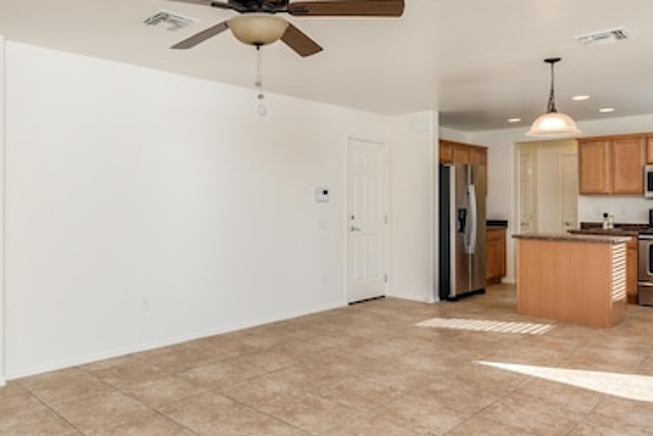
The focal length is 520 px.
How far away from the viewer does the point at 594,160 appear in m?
7.85

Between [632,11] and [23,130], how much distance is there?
426 cm

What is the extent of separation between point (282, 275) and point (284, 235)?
1.49 ft

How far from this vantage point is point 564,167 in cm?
889

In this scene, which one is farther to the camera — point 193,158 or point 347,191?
point 347,191

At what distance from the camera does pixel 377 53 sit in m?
4.19

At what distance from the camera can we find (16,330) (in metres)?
3.71

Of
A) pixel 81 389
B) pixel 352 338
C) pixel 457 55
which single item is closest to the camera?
pixel 81 389

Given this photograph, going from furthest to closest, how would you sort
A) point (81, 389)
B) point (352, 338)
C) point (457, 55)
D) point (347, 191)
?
point (347, 191), point (352, 338), point (457, 55), point (81, 389)

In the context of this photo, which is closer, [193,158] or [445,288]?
[193,158]

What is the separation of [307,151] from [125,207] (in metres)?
2.44

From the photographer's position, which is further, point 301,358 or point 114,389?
point 301,358

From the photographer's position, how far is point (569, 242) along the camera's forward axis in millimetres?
6104

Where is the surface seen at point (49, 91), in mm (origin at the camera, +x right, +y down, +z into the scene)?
(-2189, -996, 3814)

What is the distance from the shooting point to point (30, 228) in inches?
148

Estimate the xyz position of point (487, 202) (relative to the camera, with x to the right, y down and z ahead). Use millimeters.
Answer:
(2644, -288, 9097)

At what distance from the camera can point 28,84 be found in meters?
3.69

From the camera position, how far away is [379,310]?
651 cm

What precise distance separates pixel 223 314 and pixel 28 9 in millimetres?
3316

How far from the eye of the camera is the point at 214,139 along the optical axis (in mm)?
5090

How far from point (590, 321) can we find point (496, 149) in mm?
3735

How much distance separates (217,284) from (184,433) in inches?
90.1

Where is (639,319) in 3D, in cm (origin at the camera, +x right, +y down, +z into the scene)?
(346, 112, 637)
